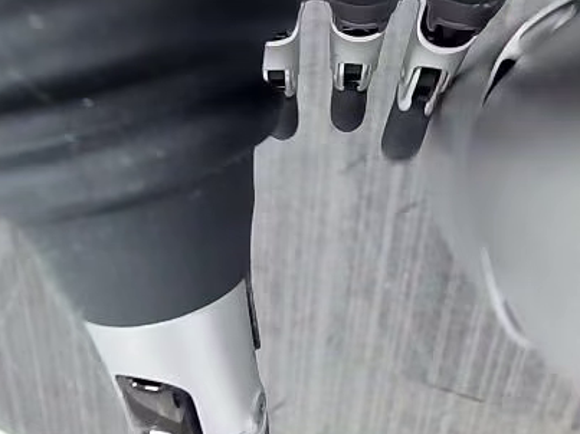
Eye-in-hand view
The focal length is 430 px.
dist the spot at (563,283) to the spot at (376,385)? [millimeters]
690 mm

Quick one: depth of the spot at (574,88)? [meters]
0.065 m

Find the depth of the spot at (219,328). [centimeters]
6.5 cm

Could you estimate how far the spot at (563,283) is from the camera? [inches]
2.7 in

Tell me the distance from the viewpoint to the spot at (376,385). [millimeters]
696 mm

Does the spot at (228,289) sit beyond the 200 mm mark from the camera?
no

